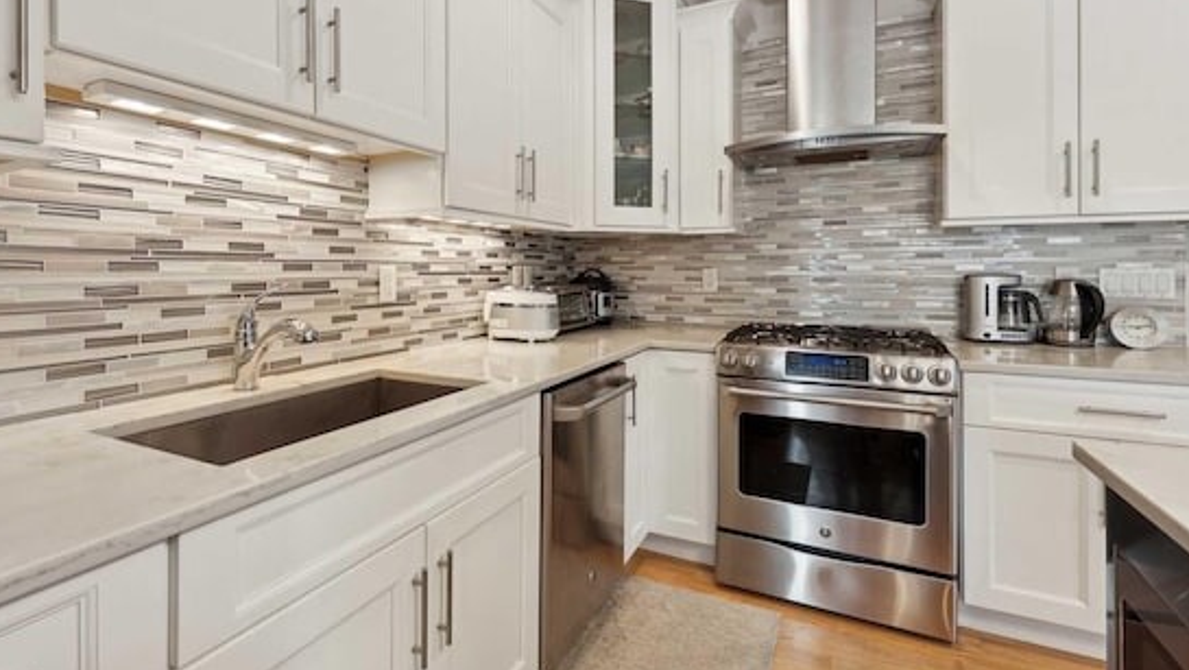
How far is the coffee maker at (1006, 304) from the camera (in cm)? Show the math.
Edge pixels: (959, 309), (1042, 309)
Physical span ≈ 31.2 cm
Span in pixels = 1042 − 959 = 83 px
Focal length ≈ 570 px
Depth = focal length × physical span ÷ span in pixels = 570 × 31.2 ÷ 83 = 214.3 cm
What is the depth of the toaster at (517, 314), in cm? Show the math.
Edge pixels: (483, 314), (560, 314)
Physical span ≈ 29.6 cm
Span in pixels = 560 − 483 = 77 px
Depth = focal length × physical span ÷ span in pixels = 570 × 29.6 ÷ 77 = 219.1 cm
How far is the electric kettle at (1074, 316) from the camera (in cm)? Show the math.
Edge pixels: (1074, 278), (1074, 346)
Physical span ≈ 24.7 cm
Span in pixels = 346 − 278 = 68 px
Depth = focal length × physical span ÷ span in pixels = 570 × 24.7 ÷ 68 = 207.0 cm
